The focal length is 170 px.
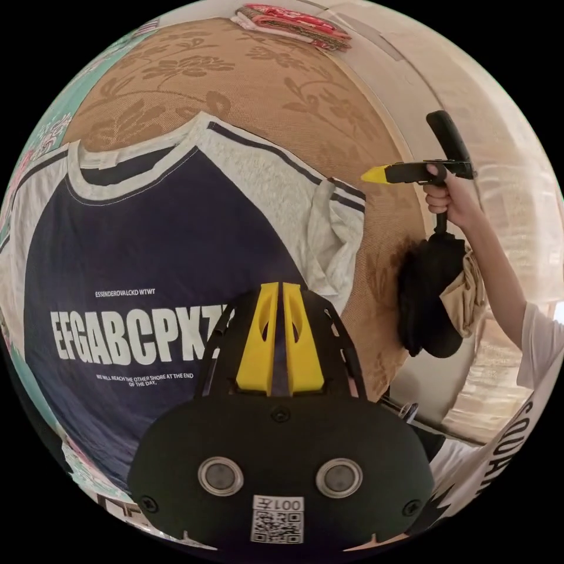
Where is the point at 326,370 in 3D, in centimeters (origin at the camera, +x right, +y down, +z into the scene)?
(1.9, 3.7, 6.7)

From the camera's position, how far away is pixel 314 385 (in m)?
0.061

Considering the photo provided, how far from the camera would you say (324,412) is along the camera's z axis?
1.80 inches

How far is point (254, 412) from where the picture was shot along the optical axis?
46 millimetres

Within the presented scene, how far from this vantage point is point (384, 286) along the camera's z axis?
0.935ft

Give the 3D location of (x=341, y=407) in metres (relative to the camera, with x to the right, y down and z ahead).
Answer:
(0.020, 0.043, 0.047)

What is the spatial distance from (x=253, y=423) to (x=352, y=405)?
0.115ft

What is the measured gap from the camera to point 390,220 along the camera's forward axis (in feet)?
0.992

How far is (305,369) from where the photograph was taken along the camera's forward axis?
6.8cm

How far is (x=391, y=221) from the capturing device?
30.4cm

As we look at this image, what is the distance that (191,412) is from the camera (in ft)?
0.140

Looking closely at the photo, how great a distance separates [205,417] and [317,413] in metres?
0.039

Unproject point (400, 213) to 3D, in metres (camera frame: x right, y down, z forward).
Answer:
(0.294, -0.184, 0.329)

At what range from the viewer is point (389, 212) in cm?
30.1
